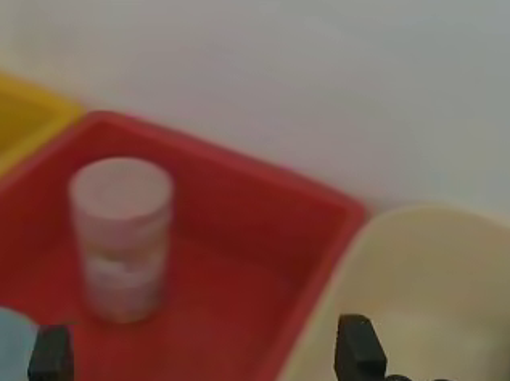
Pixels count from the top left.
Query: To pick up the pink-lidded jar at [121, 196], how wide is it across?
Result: Around 1.8 in.
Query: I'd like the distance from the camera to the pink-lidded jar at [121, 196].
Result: Around 12.2 in.
